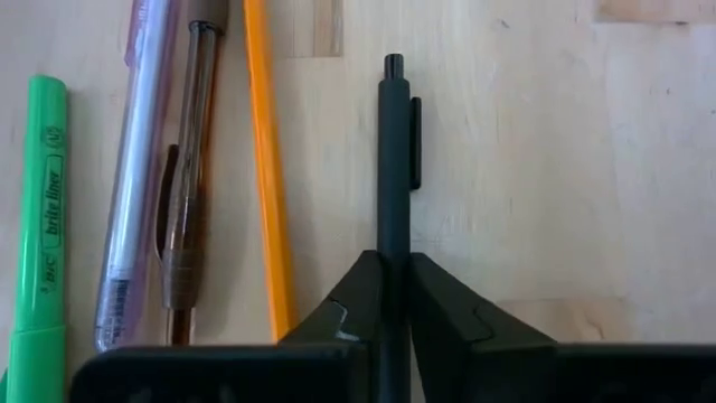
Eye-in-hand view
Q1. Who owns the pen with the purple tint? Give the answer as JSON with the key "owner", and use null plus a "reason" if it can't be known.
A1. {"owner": null, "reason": "The photo doesn't show who owns the pen."}

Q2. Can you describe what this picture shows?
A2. A black gripper is positioned around a black pen on a light wooden surface, with several other writing tools lying to the left.

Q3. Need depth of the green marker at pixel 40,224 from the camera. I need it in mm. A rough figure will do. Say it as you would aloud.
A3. One hundred eight millimetres

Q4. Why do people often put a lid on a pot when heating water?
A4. A lid keeps heat in, so the water boils faster.

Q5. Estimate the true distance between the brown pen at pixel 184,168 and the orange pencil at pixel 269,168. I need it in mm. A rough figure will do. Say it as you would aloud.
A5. Twenty-seven millimetres

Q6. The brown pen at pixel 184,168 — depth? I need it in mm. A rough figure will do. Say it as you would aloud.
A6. One hundred twelve millimetres

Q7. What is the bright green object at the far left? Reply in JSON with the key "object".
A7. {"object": "highlighter"}

